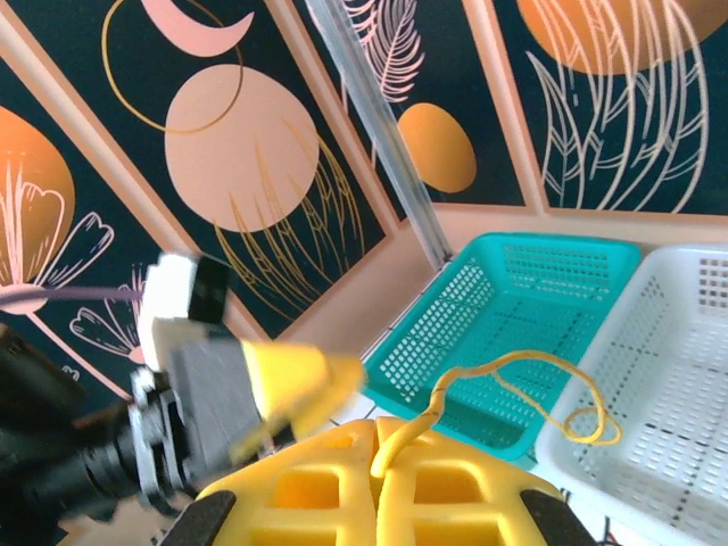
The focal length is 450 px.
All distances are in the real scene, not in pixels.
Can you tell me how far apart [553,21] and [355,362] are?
1.617ft

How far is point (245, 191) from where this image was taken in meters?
0.717

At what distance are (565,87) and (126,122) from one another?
57.8 cm

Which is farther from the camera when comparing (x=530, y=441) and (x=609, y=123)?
(x=609, y=123)

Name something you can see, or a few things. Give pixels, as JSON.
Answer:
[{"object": "yellow cable", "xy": [438, 400]}]

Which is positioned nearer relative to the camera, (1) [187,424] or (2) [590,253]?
(1) [187,424]

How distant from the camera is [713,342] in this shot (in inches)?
21.19

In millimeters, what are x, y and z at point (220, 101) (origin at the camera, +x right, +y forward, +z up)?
(-215, 670, 264)

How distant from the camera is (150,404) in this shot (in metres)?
0.220

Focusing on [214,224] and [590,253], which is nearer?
[590,253]

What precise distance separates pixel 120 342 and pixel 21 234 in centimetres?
18.7

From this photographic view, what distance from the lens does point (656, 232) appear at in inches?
24.27

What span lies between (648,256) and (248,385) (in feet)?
1.779

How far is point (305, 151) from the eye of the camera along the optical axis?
76.9 cm

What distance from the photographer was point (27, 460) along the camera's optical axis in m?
0.232

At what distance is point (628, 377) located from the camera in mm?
514

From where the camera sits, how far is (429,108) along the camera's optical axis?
75.2cm

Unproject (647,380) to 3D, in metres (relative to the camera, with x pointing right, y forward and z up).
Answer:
(0.338, 0.530, -0.122)
